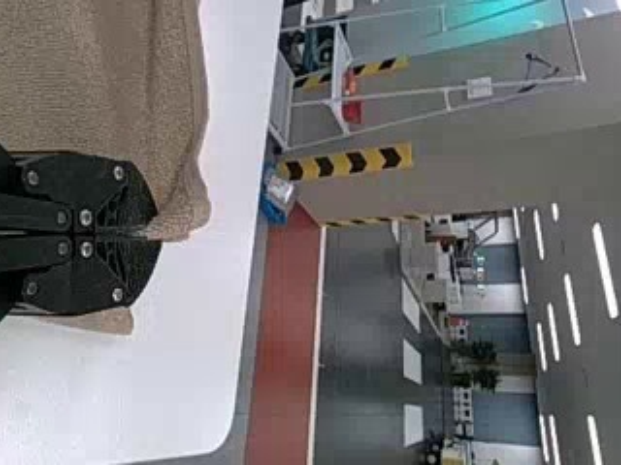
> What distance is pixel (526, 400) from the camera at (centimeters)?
1290.6 cm
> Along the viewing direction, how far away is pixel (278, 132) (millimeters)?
2408 mm
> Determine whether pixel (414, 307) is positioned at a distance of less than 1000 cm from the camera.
Yep
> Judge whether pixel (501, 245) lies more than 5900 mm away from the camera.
Yep
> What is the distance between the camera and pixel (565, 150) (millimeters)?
2100 mm
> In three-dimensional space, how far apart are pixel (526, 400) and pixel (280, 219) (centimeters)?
1356.2 cm
